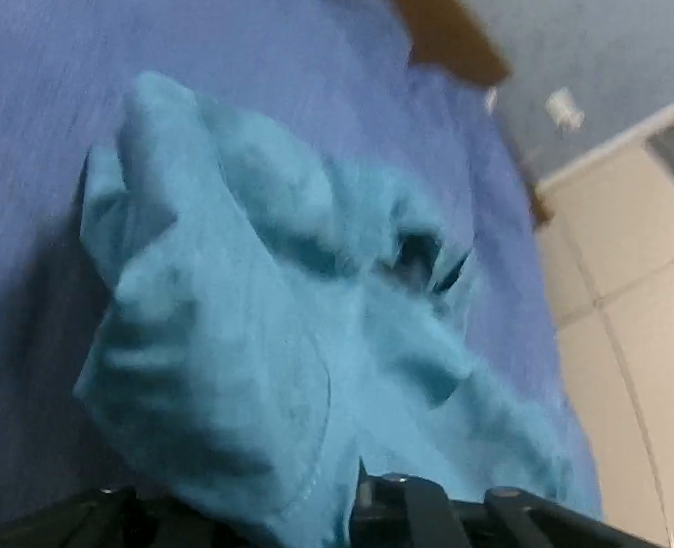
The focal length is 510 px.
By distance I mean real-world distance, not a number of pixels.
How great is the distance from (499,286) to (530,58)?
1.656m

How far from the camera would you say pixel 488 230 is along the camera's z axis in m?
1.267

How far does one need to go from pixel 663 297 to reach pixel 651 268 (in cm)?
17.1

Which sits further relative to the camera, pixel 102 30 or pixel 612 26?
pixel 612 26

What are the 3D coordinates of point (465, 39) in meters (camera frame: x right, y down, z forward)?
(0.574, -1.048, 2.071)

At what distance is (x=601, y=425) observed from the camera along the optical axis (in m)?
1.525

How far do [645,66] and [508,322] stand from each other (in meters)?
2.077

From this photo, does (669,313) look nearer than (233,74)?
No

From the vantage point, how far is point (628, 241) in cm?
196.8

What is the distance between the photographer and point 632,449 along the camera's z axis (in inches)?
54.59

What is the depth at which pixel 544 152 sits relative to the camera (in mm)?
2512

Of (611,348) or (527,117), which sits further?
(527,117)

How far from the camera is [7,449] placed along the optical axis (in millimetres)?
185

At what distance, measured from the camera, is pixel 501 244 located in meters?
1.222

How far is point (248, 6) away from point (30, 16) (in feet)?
1.690

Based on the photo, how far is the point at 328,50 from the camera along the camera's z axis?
1038 millimetres

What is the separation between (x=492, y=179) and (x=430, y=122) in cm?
24.4

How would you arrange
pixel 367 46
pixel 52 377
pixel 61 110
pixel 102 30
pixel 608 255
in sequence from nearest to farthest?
pixel 52 377 → pixel 61 110 → pixel 102 30 → pixel 367 46 → pixel 608 255

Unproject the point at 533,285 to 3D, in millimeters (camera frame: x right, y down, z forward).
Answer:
(467, 20, 1164)

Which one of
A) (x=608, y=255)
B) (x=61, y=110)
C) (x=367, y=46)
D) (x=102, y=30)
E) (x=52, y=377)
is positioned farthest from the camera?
(x=608, y=255)

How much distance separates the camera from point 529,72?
2238 mm

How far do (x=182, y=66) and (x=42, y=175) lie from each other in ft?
0.864

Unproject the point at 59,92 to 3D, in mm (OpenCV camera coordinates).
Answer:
(-202, -141, 327)
